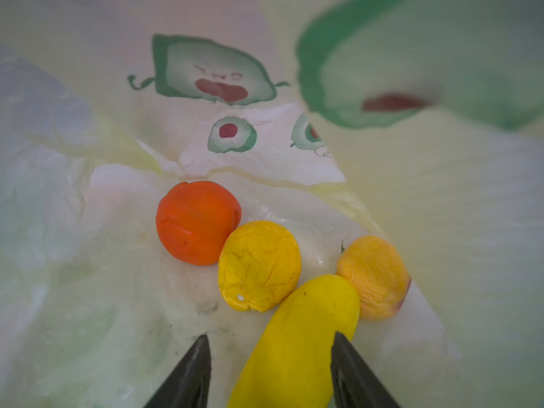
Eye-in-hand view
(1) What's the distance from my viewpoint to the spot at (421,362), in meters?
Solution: Maybe 0.188 meters.
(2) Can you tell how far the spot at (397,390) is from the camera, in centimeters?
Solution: 17.0 centimeters from the camera.
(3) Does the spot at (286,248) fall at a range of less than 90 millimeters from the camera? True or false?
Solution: False
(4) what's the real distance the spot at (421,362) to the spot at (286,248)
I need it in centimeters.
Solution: That's roughly 14.8 centimeters.
